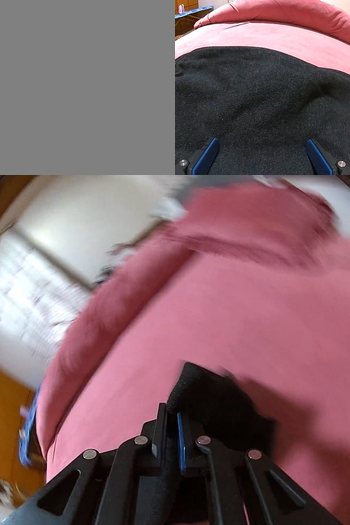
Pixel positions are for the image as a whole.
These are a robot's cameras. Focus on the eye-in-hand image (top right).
Judge whether the large black knitted garment near column 255, row 106 lies more than 0.06 m away from the camera. Reply YES or NO.
Answer: YES
Camera-to-rolled pink duvet near column 301, row 11 range? Reply in plain English.
Answer: 0.494 m.
Estimate the camera's range to the pink bed cover near column 273, row 34. Reply in plain English.
Answer: Close to 0.416 m.
what depth is the spot at column 183, row 121 at
Reply in plain English.
Answer: It's roughly 0.104 m from the lens.
How far into the scene is the spot at column 231, row 17, counting from the camera? Reply in plain English.
Answer: The spot at column 231, row 17 sits about 0.558 m away.
From the viewpoint of this shot, is the spot at column 332, row 125 under 0.08 m away? Reply YES or NO.
Answer: NO
